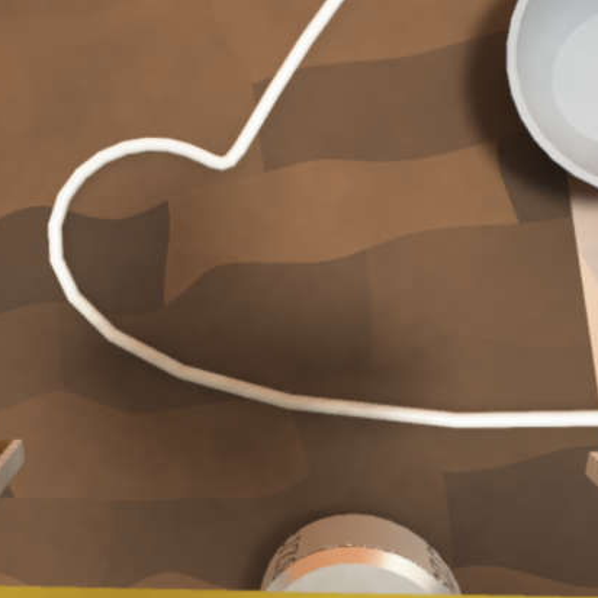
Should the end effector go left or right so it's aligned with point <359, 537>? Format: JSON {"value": "right"}
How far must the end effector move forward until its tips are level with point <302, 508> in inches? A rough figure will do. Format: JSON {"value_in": 4}
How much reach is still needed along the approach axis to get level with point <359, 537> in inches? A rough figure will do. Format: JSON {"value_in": 3}
